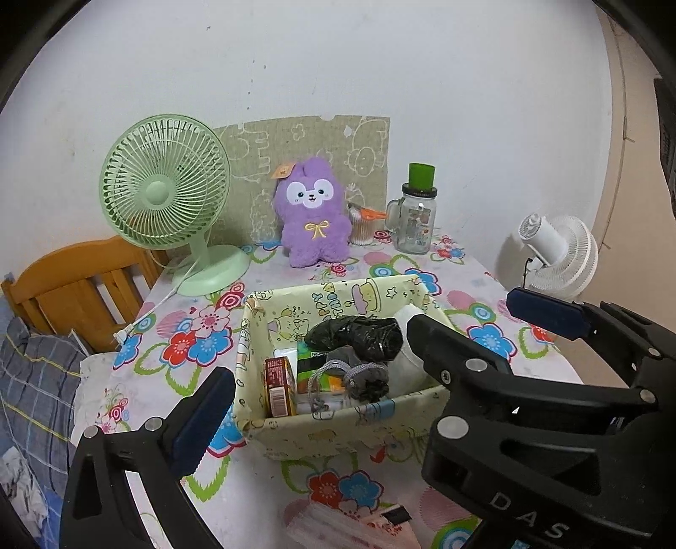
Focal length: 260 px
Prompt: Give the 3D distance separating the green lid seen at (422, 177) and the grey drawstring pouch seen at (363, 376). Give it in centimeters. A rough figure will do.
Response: approximately 39 centimeters

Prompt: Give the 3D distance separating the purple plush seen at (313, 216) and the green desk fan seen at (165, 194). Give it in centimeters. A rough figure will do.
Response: approximately 26 centimeters

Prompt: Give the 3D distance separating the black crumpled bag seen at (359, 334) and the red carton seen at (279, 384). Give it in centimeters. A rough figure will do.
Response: approximately 9 centimeters

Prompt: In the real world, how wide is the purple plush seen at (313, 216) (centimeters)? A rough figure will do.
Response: approximately 13 centimeters

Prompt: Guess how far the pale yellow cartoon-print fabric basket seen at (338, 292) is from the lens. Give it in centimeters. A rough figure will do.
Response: approximately 28 centimeters

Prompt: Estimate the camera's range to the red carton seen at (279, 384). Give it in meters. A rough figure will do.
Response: approximately 0.22 meters

